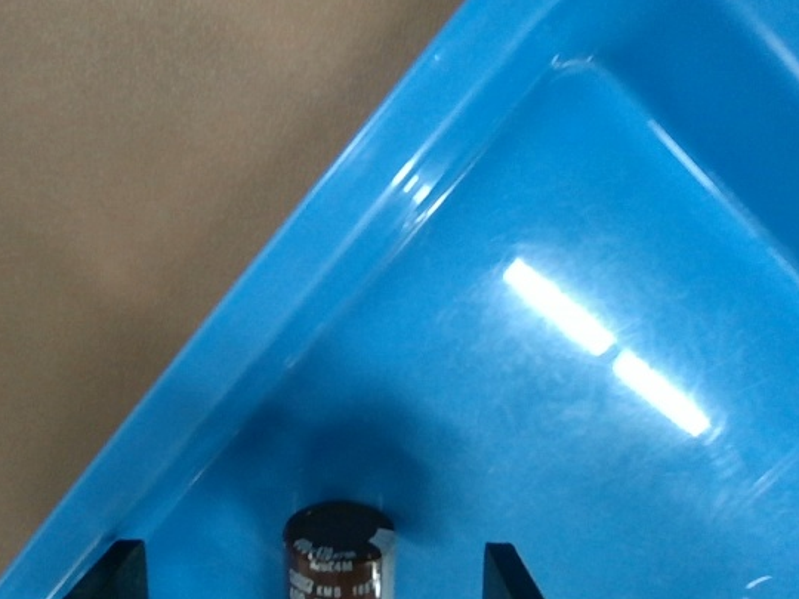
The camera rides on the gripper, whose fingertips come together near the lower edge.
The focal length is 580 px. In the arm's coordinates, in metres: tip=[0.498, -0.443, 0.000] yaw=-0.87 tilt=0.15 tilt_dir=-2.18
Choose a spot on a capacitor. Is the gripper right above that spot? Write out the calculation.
Capacitor: at (338, 543)
Going straight down, the gripper lands at: (315, 575)
Error right in the picture ≈ 0.007 m
Error up in the picture ≈ 0.020 m
Picture right, in the arm's axes = (cos(yaw), sin(yaw)) = (cos(-0.87), sin(-0.87)) = (0.645, -0.764)
Picture up, in the arm's axes = (-sin(yaw), cos(yaw)) = (0.764, 0.645)
Move = error right · picture right + error up · picture up = 0.007 · (0.645, -0.764) + 0.020 · (0.764, 0.645) = (0.020, 0.008) m
Goal = tip + move = (0.498, -0.443) + (0.020, 0.008) = (0.518, -0.435) m
Distance to move = √(0.020² + 0.008²) = 0.022 m
Lined up (within 0.02 m)? 0.022 ≥ 0.02, so no
